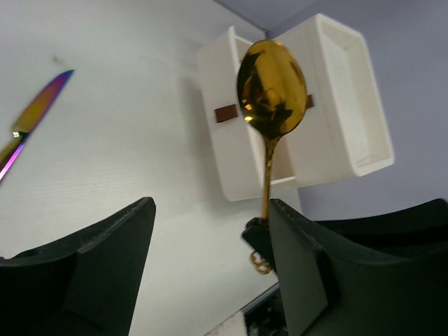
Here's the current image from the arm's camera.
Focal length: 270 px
### gripper close to the spoon at (271, 87): should it move right or left to line up?
Right

### Getting the spoon at (271, 87) to the gold knife at (36, 110) means moving it which way on screen, right or left?
Left

### would the gripper's fingertips end up short of the gold knife at (36, 110) after going 40 cm forward?
No

### To get to the spoon at (271, 87), which way along the depth axis does the gold knife at (36, 110) move, closer to the camera or farther from it?
Closer

